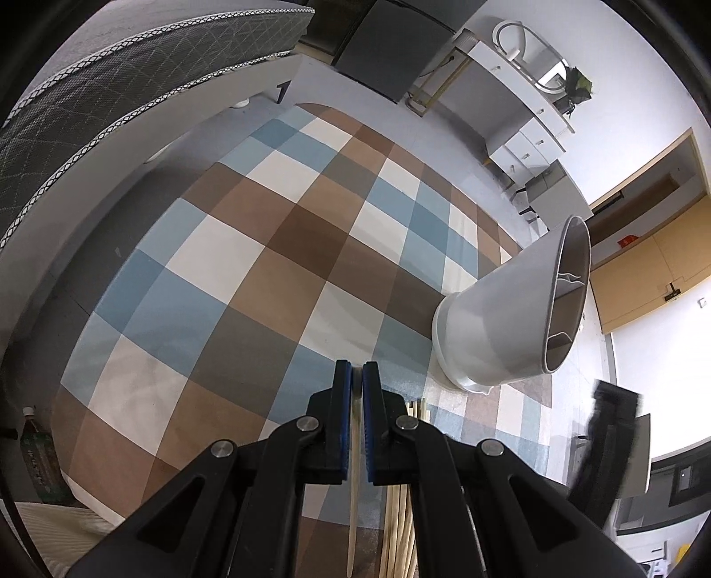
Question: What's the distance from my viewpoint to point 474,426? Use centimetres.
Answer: Approximately 25.9 centimetres.

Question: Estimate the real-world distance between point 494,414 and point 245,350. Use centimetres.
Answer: Estimated: 28.3 centimetres.

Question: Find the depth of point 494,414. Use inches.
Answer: 11.0 inches, roughly.

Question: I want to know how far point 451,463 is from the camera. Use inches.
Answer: That's 2.5 inches.

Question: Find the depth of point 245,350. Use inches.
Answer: Roughly 7.4 inches.

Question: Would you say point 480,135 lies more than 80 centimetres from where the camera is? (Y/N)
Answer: Y

